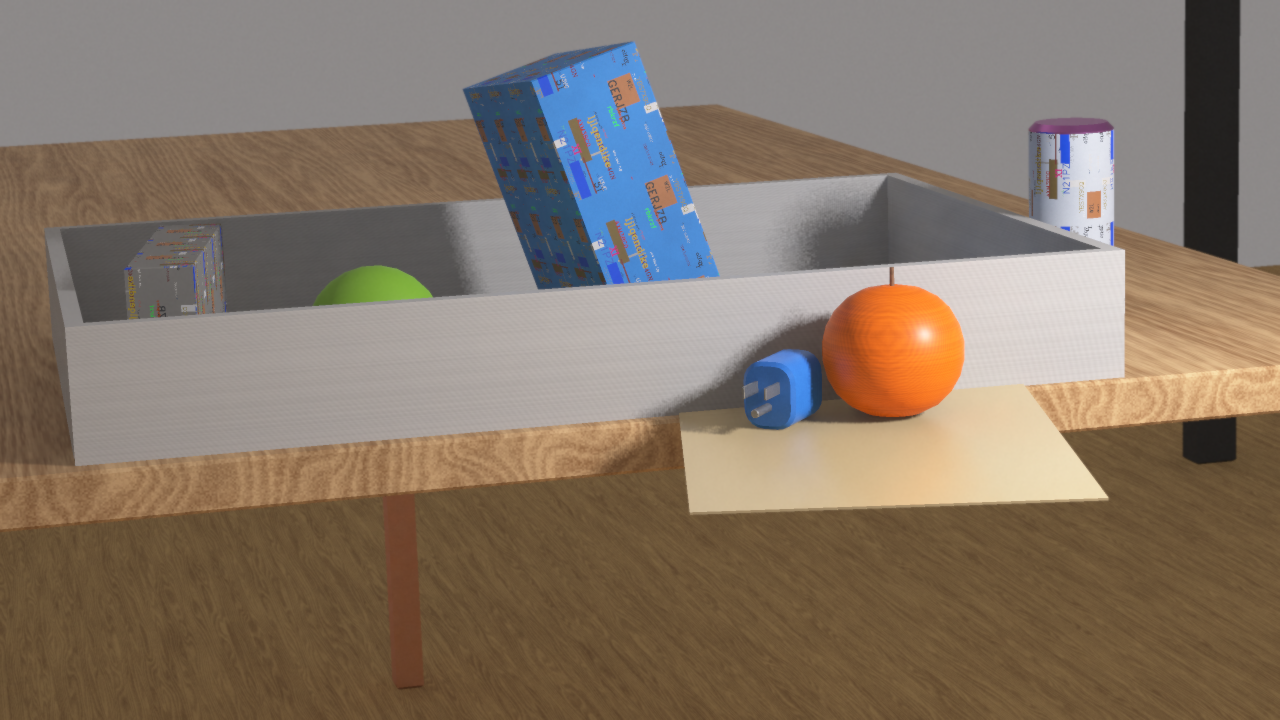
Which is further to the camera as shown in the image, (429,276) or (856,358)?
(429,276)

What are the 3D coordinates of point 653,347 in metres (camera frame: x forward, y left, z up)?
(1.494, -0.007, 0.007)

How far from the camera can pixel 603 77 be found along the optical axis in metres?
1.525

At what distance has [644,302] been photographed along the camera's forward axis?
1488 mm

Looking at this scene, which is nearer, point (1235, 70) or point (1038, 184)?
point (1038, 184)

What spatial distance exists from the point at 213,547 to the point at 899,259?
264.1 centimetres

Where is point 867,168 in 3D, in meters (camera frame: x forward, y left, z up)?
(2.568, -0.217, 0.183)

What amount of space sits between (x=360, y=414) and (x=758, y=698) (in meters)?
2.120

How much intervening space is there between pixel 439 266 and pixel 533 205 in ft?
0.735

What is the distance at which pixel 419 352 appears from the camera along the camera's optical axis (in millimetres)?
1462

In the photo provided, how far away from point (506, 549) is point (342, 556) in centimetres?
26.2

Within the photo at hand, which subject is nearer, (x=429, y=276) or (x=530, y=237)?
(x=530, y=237)

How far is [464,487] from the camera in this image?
4.823 ft

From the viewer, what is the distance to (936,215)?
5.996 feet

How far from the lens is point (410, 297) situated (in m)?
1.522

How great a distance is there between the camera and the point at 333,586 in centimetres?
411.7

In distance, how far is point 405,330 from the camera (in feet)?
4.784
